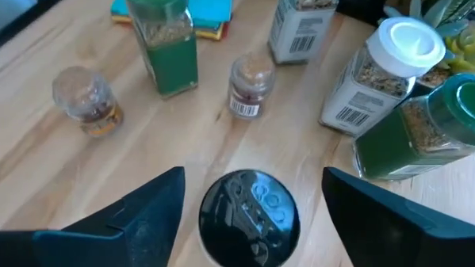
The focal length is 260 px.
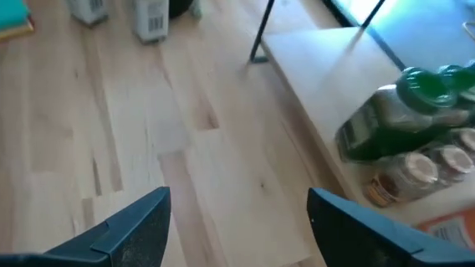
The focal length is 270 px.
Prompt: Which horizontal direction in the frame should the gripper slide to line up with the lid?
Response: Right.

